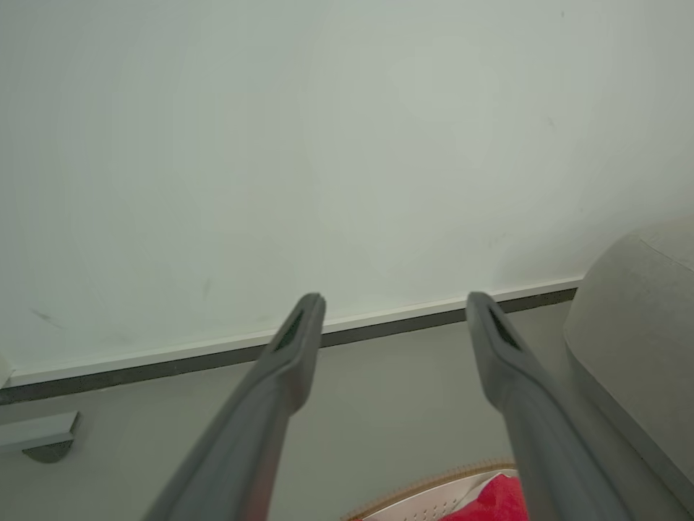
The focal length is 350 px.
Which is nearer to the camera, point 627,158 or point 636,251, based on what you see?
point 636,251

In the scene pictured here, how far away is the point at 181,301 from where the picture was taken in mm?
647

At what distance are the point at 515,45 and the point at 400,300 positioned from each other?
0.49 meters

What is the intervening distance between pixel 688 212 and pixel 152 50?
111.7cm

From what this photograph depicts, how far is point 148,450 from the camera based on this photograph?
0.59 meters

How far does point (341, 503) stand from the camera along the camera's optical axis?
0.49 m

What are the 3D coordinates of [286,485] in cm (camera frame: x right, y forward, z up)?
(-8.9, 51.7, -33.6)

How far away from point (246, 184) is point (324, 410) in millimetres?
407

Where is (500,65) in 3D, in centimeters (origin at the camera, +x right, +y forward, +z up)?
(24.0, 53.3, 30.6)

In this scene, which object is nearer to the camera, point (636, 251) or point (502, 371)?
point (502, 371)

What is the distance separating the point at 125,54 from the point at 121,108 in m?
0.07

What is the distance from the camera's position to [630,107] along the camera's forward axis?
0.60 metres

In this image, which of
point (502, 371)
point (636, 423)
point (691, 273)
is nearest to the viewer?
point (502, 371)

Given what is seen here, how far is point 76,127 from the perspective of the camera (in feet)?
1.62

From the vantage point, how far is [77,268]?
58.7cm

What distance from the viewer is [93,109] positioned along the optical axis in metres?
0.49

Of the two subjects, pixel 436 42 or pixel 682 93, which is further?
pixel 682 93

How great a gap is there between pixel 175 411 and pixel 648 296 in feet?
2.54

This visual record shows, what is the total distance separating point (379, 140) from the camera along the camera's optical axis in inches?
22.22

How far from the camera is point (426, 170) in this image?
60.1cm

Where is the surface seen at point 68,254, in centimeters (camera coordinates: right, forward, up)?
(-42.3, 57.4, 0.9)

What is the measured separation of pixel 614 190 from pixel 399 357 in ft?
1.90

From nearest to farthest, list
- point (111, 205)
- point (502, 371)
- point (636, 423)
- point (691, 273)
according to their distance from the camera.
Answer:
point (502, 371)
point (691, 273)
point (636, 423)
point (111, 205)
